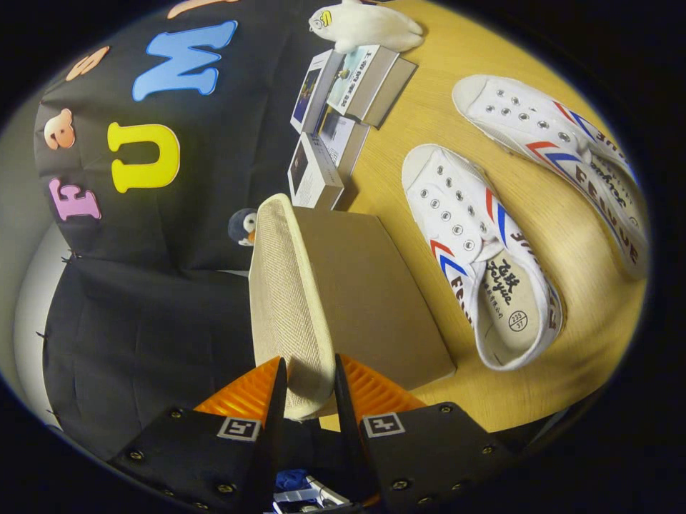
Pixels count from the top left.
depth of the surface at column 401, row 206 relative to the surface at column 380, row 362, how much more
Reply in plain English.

Compared with the surface at column 380, row 362, the surface at column 401, row 206 is farther from the lens by 13.9 cm.

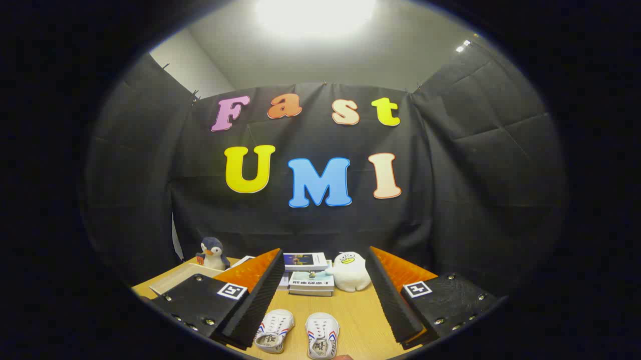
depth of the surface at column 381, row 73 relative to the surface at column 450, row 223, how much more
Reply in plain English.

Compared with the surface at column 450, row 223, the surface at column 381, row 73 is farther from the lens by 73.5 cm.

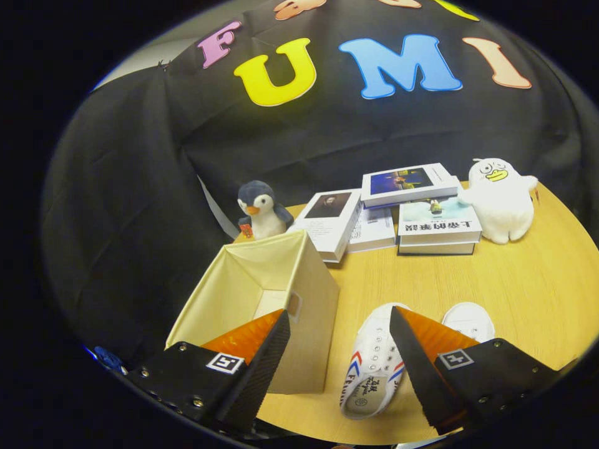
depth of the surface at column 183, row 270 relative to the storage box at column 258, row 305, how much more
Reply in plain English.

Compared with the storage box at column 258, row 305, the surface at column 183, row 270 is farther from the lens by 46.3 cm.

